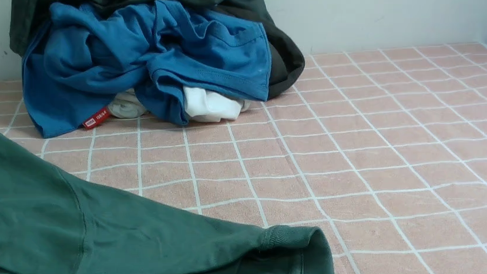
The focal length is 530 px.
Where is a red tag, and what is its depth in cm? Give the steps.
Location: (103, 114)
Edges: (85, 127), (108, 110)
Apparent span = sqrt((108 - 85)**2 + (127 - 110)**2) = 29 px
Physical span ~ 3.1 cm
Distance = focal length * physical span / apparent span = 530 * 3.1 / 29 = 56.7 cm
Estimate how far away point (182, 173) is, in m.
0.489
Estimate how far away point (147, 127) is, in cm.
57.2
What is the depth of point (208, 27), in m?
0.550
